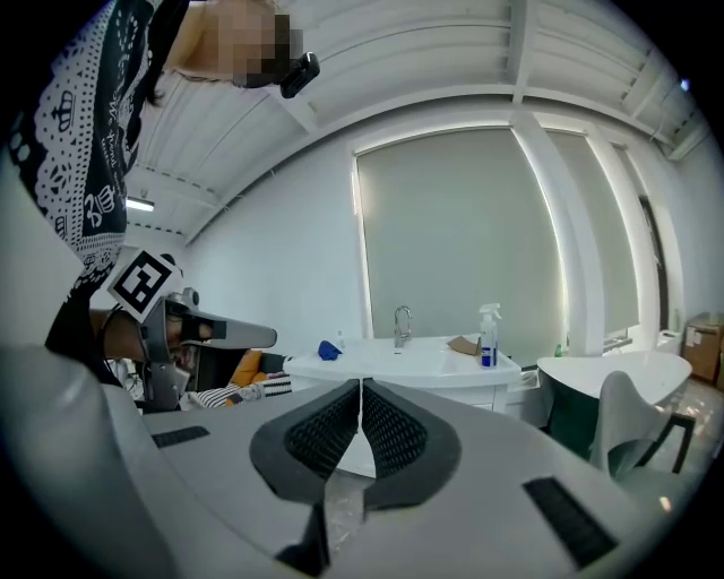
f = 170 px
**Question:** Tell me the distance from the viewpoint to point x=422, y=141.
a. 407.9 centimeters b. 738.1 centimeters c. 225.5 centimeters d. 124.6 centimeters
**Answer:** d

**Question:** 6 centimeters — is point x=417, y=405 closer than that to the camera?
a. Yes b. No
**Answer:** b

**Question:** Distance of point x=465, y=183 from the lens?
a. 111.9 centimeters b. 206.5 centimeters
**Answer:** a

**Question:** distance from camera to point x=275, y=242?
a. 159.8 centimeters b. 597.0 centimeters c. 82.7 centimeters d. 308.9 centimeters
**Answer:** a

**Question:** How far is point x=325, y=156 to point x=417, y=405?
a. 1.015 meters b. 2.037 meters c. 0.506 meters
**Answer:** b

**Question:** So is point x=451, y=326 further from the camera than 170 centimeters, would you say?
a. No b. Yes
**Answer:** a

